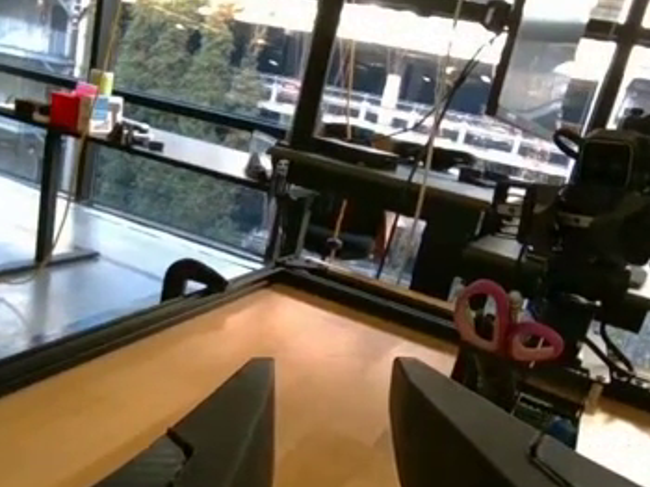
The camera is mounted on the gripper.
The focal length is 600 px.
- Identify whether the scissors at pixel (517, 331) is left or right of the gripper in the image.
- right
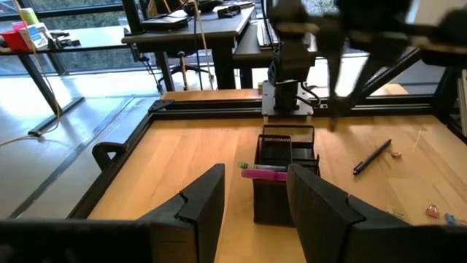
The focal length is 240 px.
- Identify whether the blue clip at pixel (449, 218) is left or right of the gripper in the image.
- right
